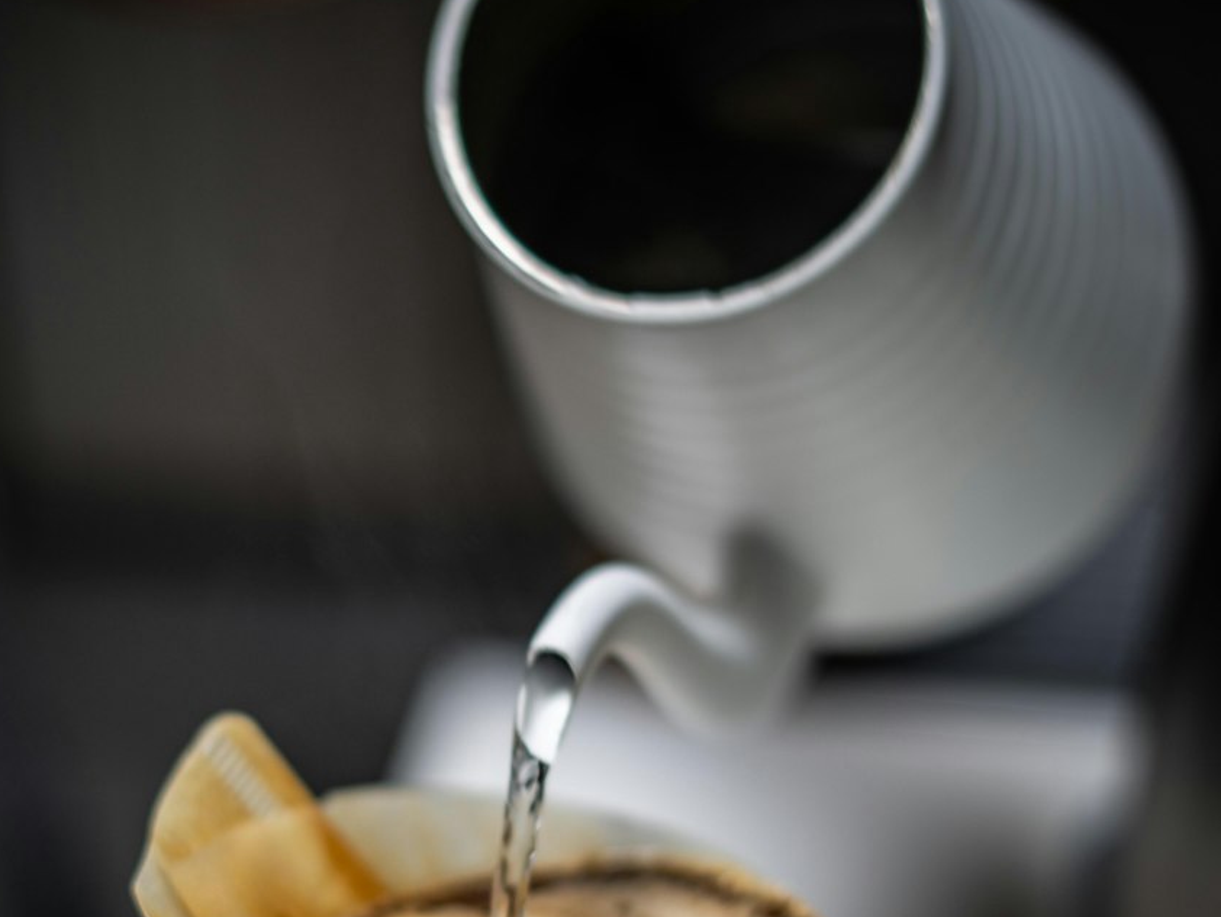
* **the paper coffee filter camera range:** 44.4 cm
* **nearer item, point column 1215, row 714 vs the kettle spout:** the kettle spout
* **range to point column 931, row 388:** 45.3 cm
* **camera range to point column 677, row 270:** 48.0 cm
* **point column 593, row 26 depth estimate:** 47.5 cm
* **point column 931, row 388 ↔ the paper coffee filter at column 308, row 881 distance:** 14.6 cm
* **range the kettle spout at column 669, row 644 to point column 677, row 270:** 8.0 cm
